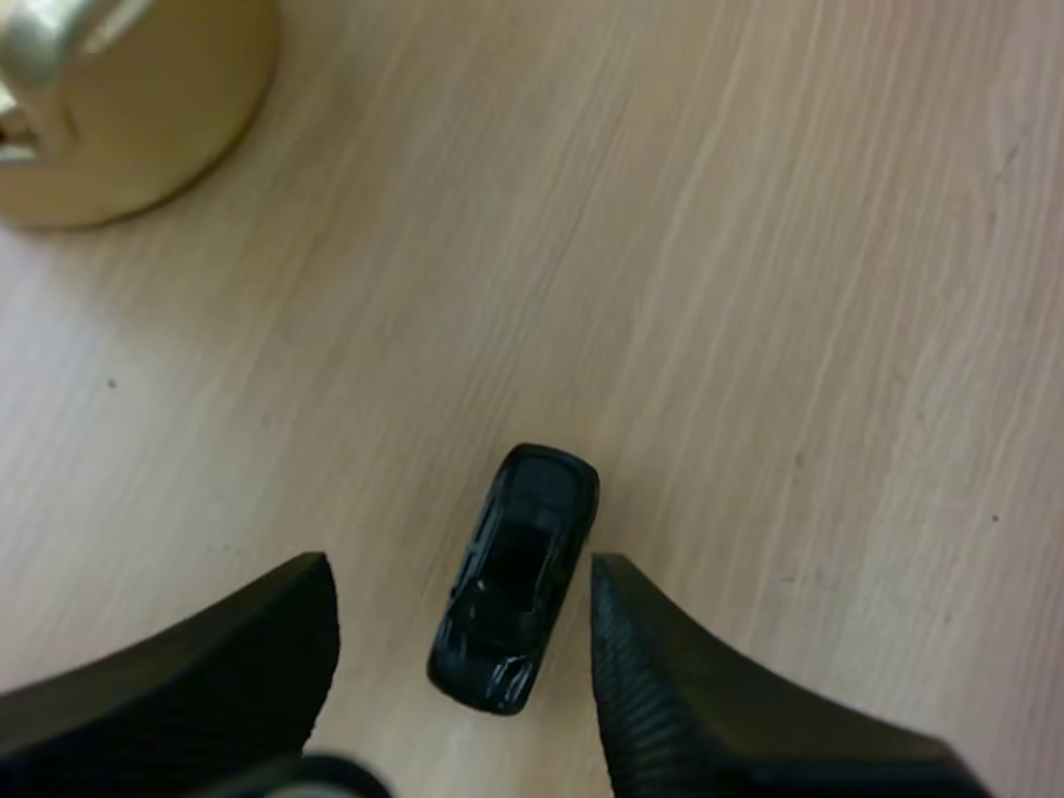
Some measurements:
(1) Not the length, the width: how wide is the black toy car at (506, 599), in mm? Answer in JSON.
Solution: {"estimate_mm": 27}
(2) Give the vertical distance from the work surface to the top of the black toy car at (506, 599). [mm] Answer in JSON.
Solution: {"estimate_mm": 19}
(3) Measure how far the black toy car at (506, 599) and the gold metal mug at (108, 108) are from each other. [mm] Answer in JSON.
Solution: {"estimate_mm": 155}
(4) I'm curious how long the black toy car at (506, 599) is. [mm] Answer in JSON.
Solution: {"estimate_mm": 66}
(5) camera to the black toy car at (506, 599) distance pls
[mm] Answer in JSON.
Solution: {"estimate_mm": 158}
